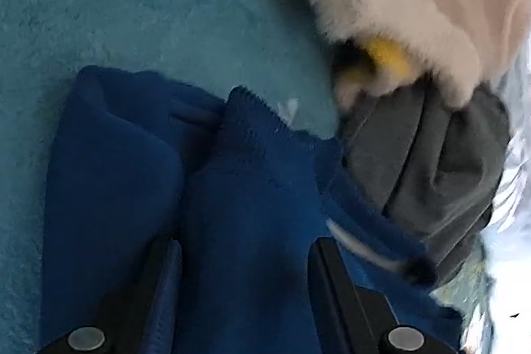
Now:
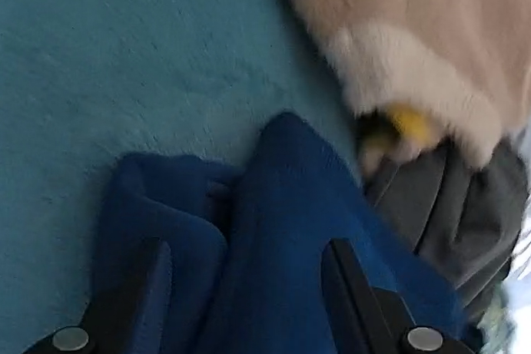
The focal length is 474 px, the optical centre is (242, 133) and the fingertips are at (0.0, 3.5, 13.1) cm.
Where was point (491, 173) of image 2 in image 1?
[471, 112]
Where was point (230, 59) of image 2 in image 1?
out of view
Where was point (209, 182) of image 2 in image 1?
[174, 100]
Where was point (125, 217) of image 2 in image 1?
[84, 135]
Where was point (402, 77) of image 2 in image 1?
[379, 6]
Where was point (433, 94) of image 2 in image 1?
[411, 27]
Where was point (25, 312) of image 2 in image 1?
out of view
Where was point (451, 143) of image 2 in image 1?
[429, 80]
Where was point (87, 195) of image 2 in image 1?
[43, 109]
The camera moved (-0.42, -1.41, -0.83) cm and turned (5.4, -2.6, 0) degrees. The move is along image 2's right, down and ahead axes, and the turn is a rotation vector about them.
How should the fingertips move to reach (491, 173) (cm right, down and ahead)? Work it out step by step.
Same point in image 1: (471, 112)
Lens distortion: too large to triangulate
Estimated depth: about 31.3 cm
Right of the camera: about 18.3 cm
Down from the camera: about 2.9 cm
From the fingertips = (right, down, depth) - fingertips = (18.3, 2.9, 31.3) - (0.0, 3.5, 13.1) = (18.3, -0.6, 18.2) cm
Between the fingers? no
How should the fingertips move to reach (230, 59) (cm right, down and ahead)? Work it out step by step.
Same point in image 1: out of view, so can't triangulate
Estimated depth: about 20.8 cm
Right of the camera = (x - centre x) * depth / focal length = (230 - 242) * 20.8 / 474 = -0.5 cm
Down from the camera = (y - centre y) * depth / focal length = (59 - 133) * 20.8 / 474 = -3.2 cm
From the fingertips = (right, down, depth) - fingertips = (-0.5, -3.2, 20.8) - (0.0, 3.5, 13.1) = (-0.5, -6.7, 7.7) cm
Between the fingers? no
